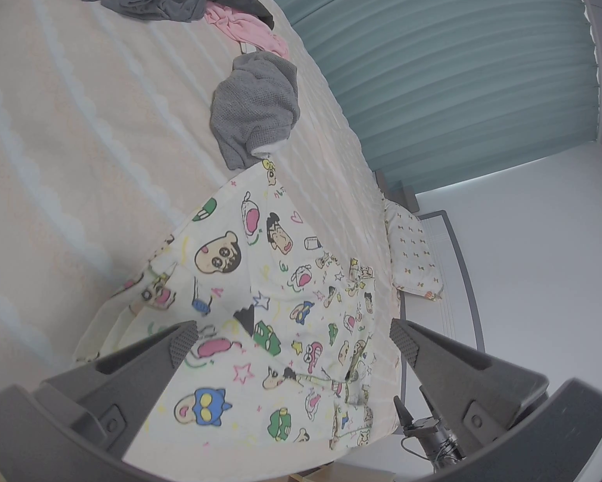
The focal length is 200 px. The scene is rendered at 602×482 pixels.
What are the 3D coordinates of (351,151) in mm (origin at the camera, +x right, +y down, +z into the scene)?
(250, -435, 918)

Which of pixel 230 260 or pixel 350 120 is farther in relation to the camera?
pixel 350 120

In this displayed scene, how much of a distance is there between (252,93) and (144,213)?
7.53 inches

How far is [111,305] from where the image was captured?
0.355ft

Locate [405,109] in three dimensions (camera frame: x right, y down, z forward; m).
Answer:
(0.766, -0.928, 1.182)

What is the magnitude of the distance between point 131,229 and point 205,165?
0.376ft

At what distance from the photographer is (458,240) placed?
4.063 ft

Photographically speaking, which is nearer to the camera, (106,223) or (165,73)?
(106,223)

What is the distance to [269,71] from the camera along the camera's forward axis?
0.260 metres

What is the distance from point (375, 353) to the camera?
59.0cm

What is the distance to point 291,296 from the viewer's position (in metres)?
0.292

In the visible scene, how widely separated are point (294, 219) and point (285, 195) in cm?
4.3

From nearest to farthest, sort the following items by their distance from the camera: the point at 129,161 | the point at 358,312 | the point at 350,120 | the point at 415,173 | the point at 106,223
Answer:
the point at 106,223, the point at 129,161, the point at 358,312, the point at 350,120, the point at 415,173

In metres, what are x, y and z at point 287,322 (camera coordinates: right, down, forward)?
(-0.018, 0.114, 0.273)

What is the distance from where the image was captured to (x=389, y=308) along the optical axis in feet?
2.806

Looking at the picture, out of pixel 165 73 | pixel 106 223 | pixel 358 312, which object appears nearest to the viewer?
pixel 106 223

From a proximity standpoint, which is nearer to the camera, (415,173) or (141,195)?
(141,195)

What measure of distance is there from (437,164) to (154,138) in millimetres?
1937

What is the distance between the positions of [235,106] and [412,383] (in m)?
1.283

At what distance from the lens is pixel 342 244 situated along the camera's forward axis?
0.510 m

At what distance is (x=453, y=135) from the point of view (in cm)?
122.1

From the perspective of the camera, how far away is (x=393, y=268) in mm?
1032

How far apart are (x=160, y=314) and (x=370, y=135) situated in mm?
1678
